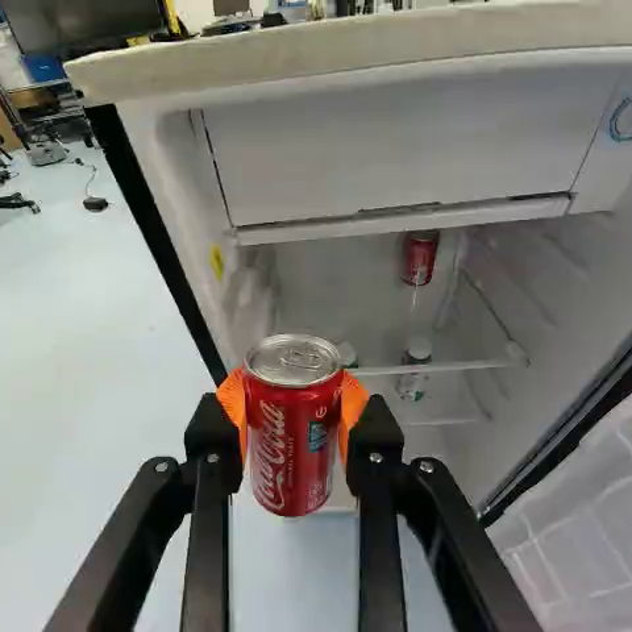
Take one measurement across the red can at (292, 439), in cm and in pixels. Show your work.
Actual span ≈ 9.9 cm
Edge pixels: (292, 335), (292, 515)
Span in the image = 515 - 335 = 180 px
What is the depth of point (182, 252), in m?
0.251
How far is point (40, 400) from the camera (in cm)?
100.3
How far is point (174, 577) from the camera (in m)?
0.636
